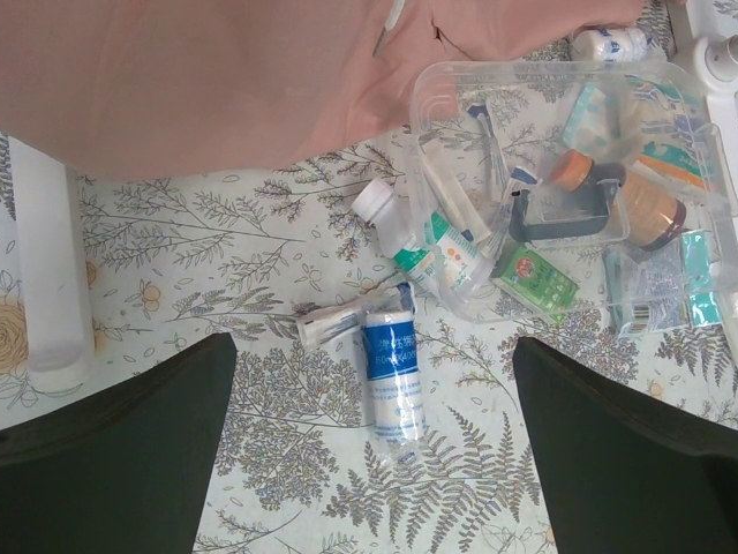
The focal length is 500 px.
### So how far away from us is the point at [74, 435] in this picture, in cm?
about 7.6 centimeters

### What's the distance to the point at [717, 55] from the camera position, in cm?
about 40.6 centimeters

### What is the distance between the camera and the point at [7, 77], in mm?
about 148 millimeters

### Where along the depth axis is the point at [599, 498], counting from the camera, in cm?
about 9.1 centimeters

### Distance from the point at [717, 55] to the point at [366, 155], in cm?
about 31.3 centimeters

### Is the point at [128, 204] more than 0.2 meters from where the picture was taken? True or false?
true

